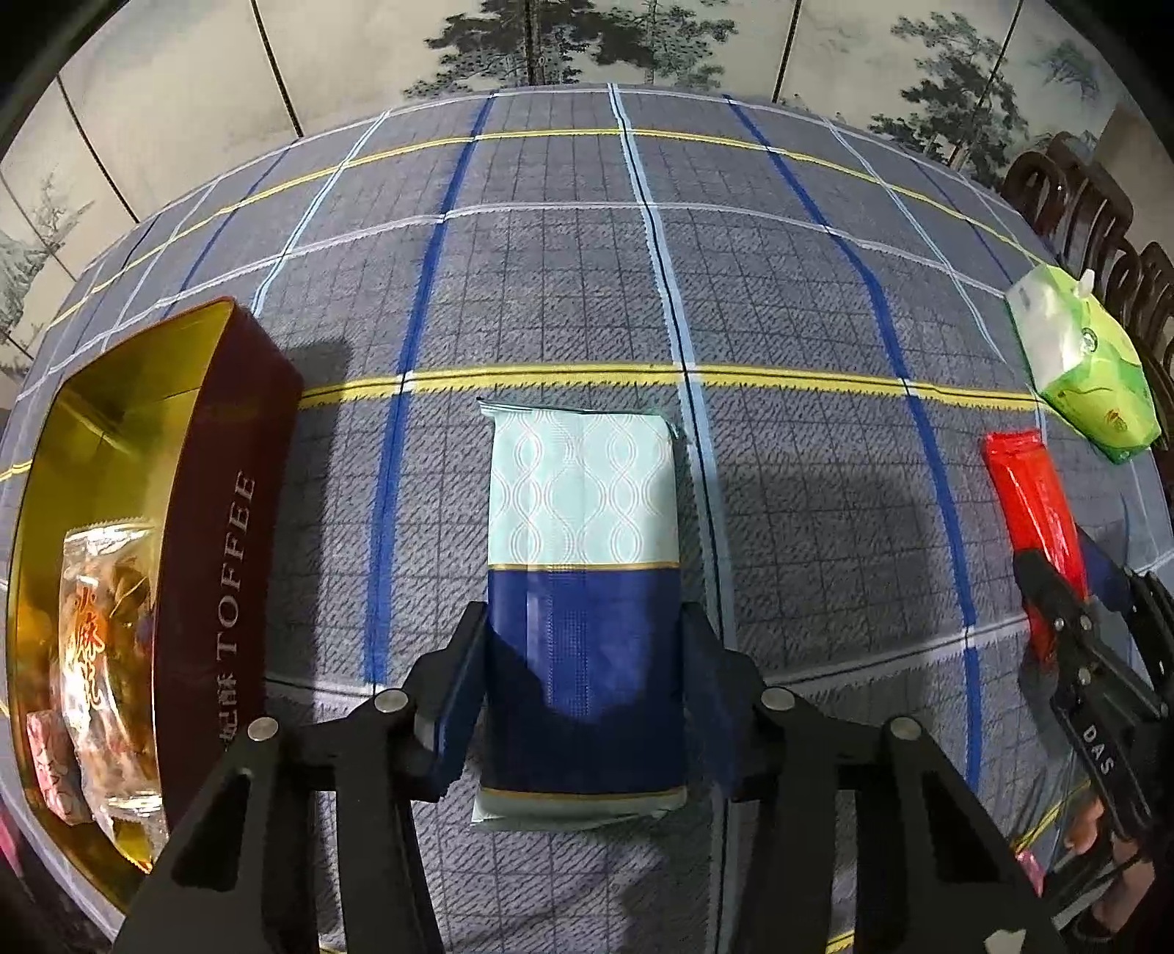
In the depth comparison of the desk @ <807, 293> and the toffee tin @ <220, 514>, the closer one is the toffee tin.
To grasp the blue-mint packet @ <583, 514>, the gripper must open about 4.7 cm.
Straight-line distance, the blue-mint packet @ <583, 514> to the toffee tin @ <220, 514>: 11.1 cm.
